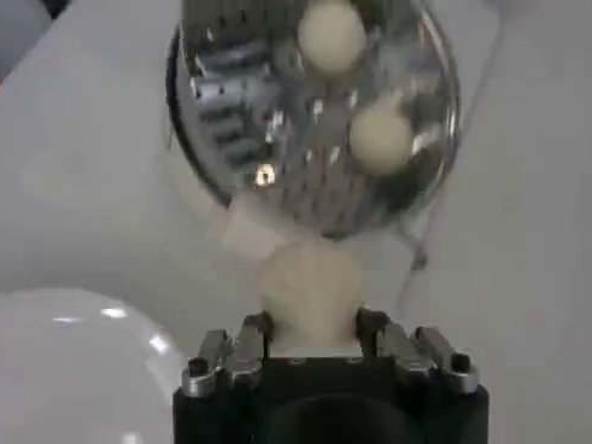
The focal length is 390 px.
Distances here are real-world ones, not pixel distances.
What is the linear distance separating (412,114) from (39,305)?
18.03 inches

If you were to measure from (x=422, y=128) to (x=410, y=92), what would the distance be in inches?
2.36

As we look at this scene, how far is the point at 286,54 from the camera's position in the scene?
1.395 ft

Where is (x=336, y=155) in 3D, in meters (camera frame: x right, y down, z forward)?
(0.045, -0.073, 0.432)

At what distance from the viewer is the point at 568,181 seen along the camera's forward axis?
0.47m

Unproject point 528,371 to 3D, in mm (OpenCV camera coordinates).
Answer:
(230, 147, 382)

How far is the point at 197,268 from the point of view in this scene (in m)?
0.50

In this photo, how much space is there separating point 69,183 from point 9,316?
0.15 meters

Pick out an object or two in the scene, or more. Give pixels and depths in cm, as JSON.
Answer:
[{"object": "steamer", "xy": [224, 80], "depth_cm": 39.2}]

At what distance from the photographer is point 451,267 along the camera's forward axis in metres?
0.56

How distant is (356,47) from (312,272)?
0.31 metres

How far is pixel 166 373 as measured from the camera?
17.75 inches

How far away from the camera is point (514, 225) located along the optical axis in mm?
502

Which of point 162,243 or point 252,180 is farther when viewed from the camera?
point 162,243

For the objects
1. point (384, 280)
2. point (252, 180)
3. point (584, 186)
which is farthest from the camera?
point (384, 280)

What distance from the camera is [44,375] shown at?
16.27 inches

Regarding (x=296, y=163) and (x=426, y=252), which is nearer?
(x=296, y=163)

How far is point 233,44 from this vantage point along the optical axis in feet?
1.32
